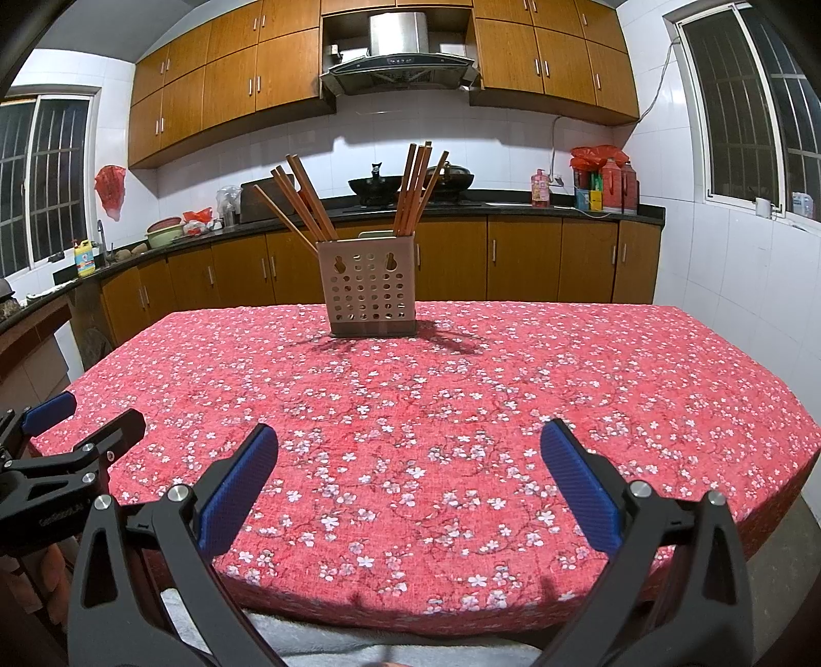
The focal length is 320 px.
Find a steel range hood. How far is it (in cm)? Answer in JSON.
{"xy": [400, 63], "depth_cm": 122.6}
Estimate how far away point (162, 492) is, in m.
0.184
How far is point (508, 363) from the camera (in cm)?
37.2
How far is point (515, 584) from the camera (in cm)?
13.5
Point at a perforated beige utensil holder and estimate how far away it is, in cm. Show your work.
Pixel: (369, 288)
Edge pixels: (322, 285), (414, 283)
Apparent size = √((414 − 322)² + (285 − 283)²) = 92 px
Physical size ≈ 12.8 cm
Depth = focal length × physical size ÷ apparent size = 320 × 12.8 ÷ 92 = 44.5 cm
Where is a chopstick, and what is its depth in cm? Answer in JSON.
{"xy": [295, 160], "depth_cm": 31.6}
